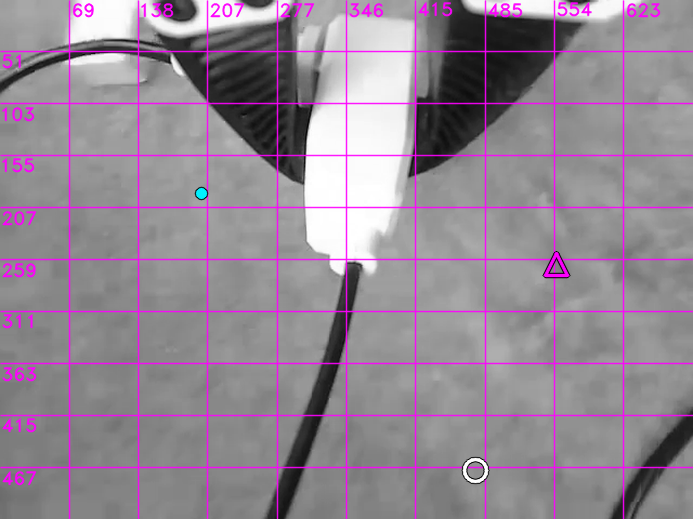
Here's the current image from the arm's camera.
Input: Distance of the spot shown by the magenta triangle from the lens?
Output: 0.167 m.
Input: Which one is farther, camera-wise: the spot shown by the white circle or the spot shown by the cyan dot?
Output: The spot shown by the cyan dot.
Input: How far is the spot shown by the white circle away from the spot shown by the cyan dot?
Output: 0.144 m.
